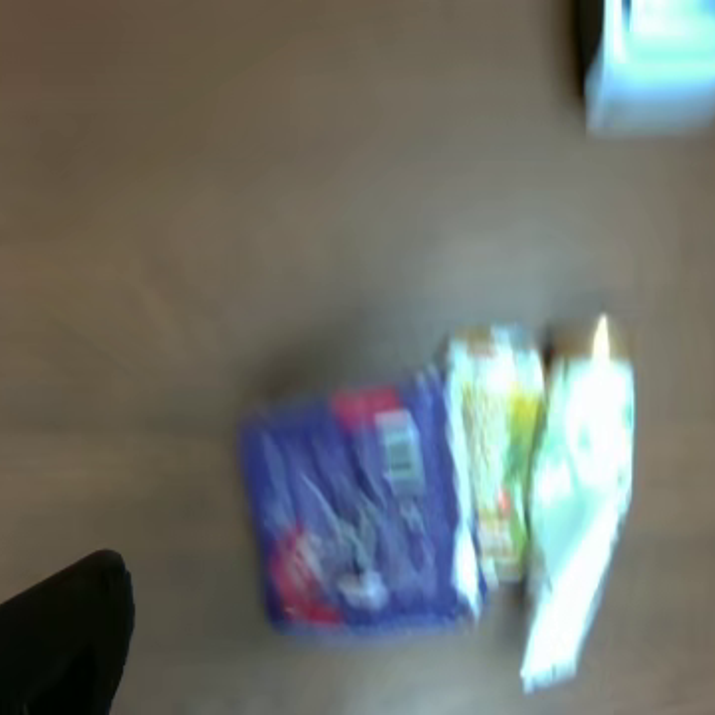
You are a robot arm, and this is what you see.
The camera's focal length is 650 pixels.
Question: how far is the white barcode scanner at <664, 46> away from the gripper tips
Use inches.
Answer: roughly 14.7 inches

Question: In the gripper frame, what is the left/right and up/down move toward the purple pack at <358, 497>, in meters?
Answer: left 0.033 meters, then down 0.131 meters

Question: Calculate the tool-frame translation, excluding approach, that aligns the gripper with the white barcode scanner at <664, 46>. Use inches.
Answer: right 5.4 inches, then up 2.8 inches

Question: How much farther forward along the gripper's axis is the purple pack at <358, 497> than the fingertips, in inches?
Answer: roughly 7.4 inches

